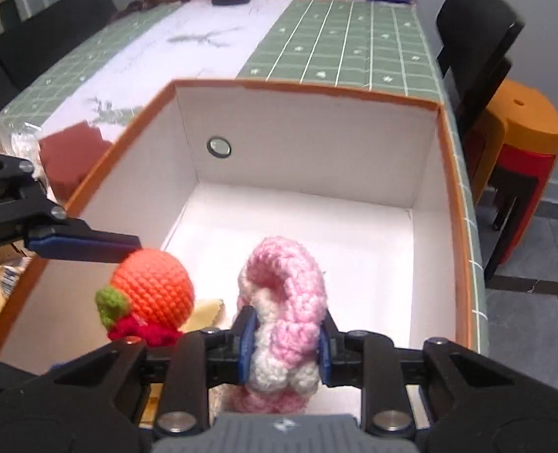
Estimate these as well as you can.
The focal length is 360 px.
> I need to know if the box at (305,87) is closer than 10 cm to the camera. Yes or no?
no
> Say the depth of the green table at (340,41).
59 cm
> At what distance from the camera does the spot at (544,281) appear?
105 cm
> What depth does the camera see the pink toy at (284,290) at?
12 cm
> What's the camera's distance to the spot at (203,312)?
26 cm
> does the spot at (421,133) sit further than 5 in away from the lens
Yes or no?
yes
